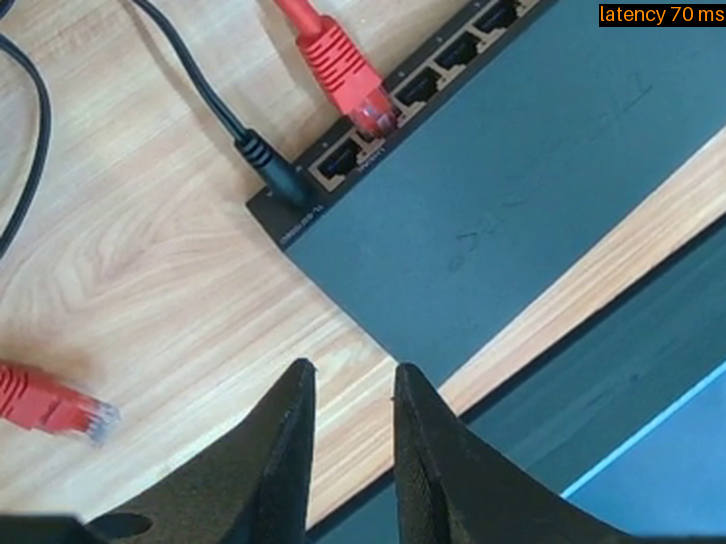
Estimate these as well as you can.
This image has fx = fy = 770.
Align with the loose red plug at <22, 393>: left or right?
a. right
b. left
b.
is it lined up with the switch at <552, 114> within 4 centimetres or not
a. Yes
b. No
b.
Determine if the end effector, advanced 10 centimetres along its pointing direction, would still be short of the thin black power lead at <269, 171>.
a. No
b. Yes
a.
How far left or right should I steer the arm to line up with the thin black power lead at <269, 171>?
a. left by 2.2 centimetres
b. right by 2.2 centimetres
a.
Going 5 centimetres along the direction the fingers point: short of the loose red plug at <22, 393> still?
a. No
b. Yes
a.
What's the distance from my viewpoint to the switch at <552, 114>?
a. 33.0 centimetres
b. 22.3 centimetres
b.
